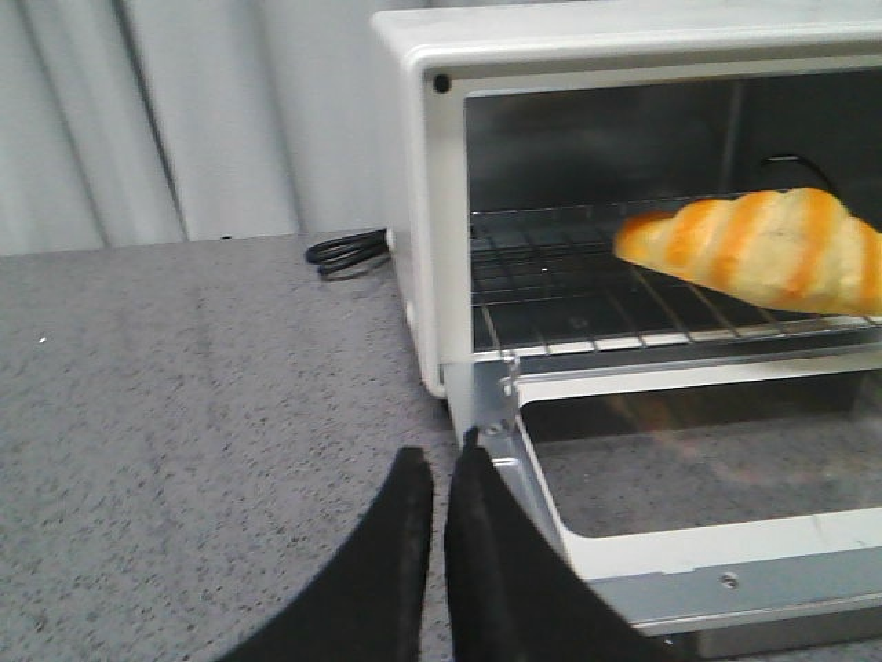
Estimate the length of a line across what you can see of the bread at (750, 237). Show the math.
Physical size ≈ 5.9 cm
Opposite edges: (746, 303), (753, 191)
Apparent size = √((753 - 746)² + (303 - 191)²) = 112 px
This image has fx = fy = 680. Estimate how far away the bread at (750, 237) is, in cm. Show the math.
Depth = focal length · physical size / apparent size = 680 · 5.9 / 112 = 35.8 cm
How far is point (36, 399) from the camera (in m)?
0.42
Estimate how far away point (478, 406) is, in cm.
33.1
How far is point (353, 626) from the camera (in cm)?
6.4
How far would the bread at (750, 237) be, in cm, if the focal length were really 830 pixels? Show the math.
Depth = focal length · physical size / apparent size = 830 · 5.9 / 112 = 43.7 cm
